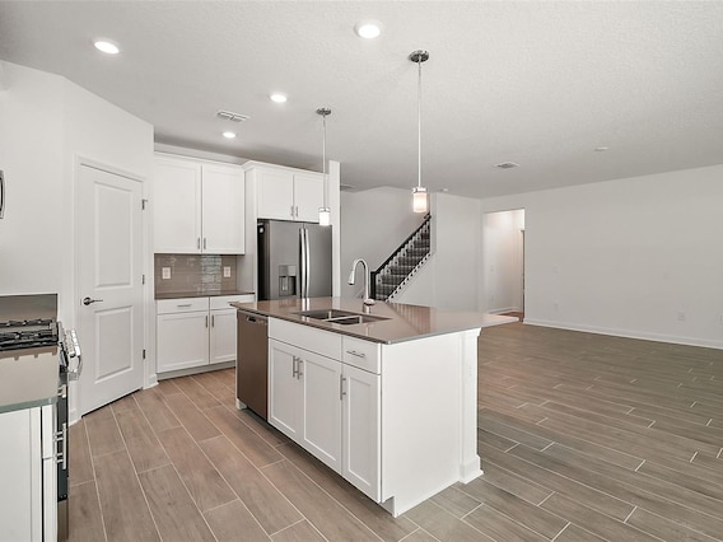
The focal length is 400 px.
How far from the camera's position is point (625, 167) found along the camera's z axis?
566 cm

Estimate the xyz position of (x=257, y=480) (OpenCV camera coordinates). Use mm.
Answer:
(-589, 1192, 2292)

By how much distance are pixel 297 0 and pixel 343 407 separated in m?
2.15

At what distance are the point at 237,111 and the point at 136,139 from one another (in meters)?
1.01

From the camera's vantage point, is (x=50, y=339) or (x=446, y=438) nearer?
(x=50, y=339)

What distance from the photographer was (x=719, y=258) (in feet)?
18.4

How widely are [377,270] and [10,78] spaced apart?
252 inches

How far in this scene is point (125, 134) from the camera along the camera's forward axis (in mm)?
3619

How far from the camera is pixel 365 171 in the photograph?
19.7 ft

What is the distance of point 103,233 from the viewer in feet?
11.1

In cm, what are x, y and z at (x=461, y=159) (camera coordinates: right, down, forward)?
(133, -148, 529)

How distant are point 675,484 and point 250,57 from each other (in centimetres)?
363

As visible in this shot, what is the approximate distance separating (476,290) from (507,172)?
3325 mm

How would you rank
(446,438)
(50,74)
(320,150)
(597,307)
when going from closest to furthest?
(446,438) → (50,74) → (320,150) → (597,307)

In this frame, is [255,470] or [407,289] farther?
[407,289]

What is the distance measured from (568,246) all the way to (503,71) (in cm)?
530

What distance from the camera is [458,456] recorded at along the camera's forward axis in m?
2.29

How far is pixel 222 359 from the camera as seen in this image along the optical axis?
4.51 metres

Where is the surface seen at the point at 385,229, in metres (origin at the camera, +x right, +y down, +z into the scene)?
(0.52, -0.90, 8.72)

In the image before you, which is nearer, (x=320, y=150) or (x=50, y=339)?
(x=50, y=339)

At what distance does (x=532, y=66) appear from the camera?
2762 mm

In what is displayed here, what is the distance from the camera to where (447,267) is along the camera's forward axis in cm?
808

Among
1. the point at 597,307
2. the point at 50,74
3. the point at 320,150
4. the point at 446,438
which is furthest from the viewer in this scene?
the point at 597,307
